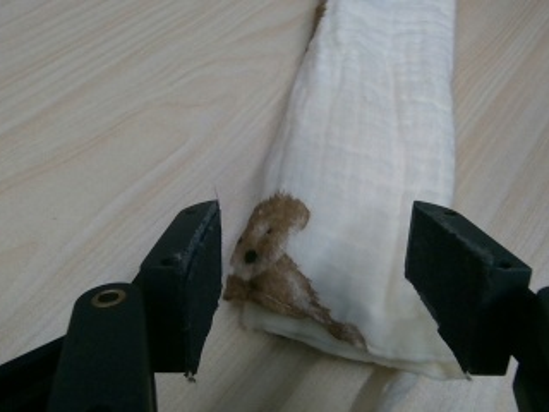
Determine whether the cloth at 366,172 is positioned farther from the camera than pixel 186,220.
Yep.
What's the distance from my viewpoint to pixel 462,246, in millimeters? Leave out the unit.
75
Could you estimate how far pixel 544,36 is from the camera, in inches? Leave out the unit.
8.5
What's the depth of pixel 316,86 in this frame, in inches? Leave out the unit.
7.3
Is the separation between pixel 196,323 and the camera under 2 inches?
Nope.
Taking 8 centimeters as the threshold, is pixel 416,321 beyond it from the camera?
Yep.
